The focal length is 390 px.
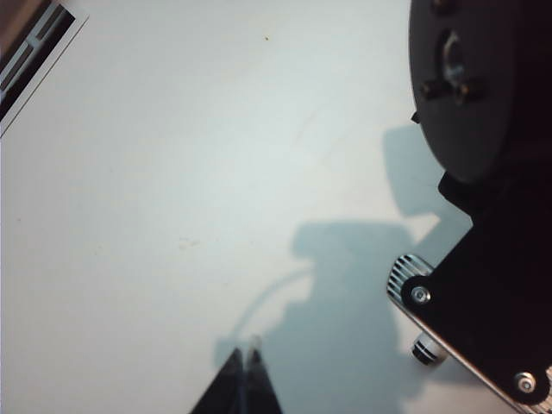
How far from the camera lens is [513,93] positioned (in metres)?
0.092

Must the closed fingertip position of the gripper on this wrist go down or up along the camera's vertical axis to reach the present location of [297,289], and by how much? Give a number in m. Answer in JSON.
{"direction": "down", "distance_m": 0.026}

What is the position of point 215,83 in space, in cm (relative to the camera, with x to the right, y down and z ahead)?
(-6.3, -11.5, 36.1)

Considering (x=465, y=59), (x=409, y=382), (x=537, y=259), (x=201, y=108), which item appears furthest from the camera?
(x=201, y=108)

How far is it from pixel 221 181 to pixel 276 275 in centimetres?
9.7

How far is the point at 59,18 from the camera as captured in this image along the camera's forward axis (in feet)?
1.460

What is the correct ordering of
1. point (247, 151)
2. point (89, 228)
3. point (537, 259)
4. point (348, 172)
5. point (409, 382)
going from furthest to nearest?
point (89, 228) → point (247, 151) → point (348, 172) → point (409, 382) → point (537, 259)

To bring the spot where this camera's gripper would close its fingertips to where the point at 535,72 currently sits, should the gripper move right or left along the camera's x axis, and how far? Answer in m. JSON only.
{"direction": "right", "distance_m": 0.065}

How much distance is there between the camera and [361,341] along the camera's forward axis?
0.285 metres

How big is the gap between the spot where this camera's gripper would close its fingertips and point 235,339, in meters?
0.236

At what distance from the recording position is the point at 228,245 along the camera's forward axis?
333 millimetres

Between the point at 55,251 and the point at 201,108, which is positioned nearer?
the point at 201,108

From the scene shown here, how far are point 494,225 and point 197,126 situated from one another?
27.9cm

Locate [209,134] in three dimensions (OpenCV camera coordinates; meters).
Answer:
(-0.067, -0.066, 0.356)

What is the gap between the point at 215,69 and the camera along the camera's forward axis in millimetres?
364

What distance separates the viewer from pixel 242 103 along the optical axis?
0.349 meters

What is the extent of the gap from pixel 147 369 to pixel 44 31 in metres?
0.392

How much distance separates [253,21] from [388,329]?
28.7 centimetres

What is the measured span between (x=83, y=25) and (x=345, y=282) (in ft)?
1.290

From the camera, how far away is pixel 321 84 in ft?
1.069

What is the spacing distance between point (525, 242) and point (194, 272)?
0.861ft

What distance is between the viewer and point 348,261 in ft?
0.975

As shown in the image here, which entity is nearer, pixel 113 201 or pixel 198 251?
pixel 198 251

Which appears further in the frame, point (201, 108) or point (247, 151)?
point (201, 108)

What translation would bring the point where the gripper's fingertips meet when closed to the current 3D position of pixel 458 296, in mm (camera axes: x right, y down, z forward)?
(76, -4, 55)

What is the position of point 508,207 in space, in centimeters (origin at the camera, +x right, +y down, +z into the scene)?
(8.2, 0.0, 14.4)

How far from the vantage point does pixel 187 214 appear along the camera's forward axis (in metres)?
0.351
